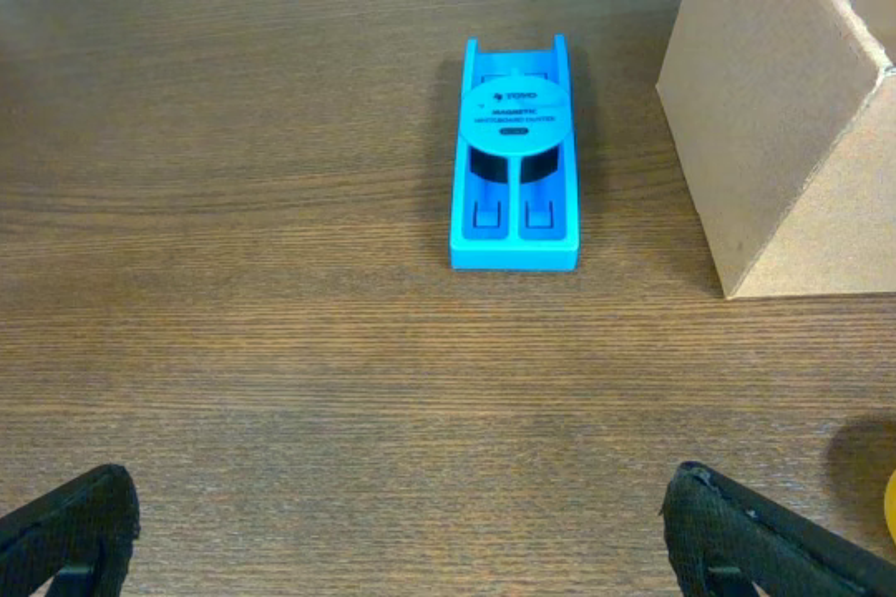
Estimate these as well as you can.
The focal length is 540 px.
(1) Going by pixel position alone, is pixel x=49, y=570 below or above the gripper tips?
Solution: Below.
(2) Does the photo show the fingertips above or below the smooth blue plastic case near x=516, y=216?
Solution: Below.
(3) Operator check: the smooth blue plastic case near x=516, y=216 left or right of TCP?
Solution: Right.
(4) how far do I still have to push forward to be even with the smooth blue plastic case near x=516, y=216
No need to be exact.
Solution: Around 15 cm.
